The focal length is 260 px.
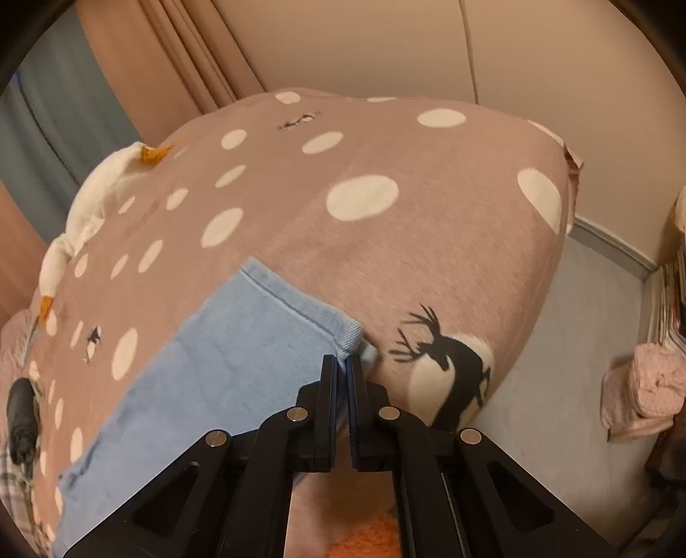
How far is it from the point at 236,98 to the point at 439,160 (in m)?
1.523

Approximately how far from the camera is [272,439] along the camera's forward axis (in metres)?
0.066

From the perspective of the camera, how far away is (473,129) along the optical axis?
25.2 cm

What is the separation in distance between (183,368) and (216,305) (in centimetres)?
6.0

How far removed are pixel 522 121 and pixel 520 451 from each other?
653 mm

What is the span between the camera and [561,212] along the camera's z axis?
190 millimetres

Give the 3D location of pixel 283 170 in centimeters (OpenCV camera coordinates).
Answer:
(-8.3, -17.4, 33.9)

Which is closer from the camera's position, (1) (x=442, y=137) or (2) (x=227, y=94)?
(1) (x=442, y=137)

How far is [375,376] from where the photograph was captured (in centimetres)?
14.6

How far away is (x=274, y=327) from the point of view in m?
0.172

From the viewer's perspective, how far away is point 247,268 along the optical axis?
21.5 centimetres

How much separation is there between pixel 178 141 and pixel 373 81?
0.718 meters

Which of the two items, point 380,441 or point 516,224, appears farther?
point 516,224

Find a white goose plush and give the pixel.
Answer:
(89, 206)

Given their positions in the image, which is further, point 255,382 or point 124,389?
point 124,389

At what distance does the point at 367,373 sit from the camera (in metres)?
0.147

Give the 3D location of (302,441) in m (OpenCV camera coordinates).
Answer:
(-0.012, 0.045, 0.071)

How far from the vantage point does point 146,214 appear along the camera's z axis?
1.583 ft
